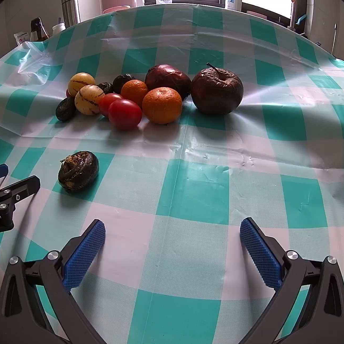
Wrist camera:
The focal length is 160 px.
### How far is the point at (190, 283) located from the wrinkled dark apple at (216, 89)? Measure in centimetres. Round it.
around 18 cm

### How far away from the viewer does the point at (172, 83) sit? Measure in centimetres. Round it.
around 18 cm

### The wrinkled dark apple at (216, 89) or the point at (140, 298): which one is farther away from the camera?
the wrinkled dark apple at (216, 89)

### Guess how far the point at (239, 181) is from the lens. Measure in centimetres. Round it.
around 14 cm

### I need the actual distance from the point at (127, 293) to the point at (172, 83), not the on-screen one. Measure in centimetres. Round it.
around 21 cm

### For this image, determine the depth of the point at (221, 48). Measure in centimetres. Round it.
around 21 cm

### Which lies at a shorter distance from the camera: the point at (127, 293) or the point at (299, 172)?
the point at (127, 293)

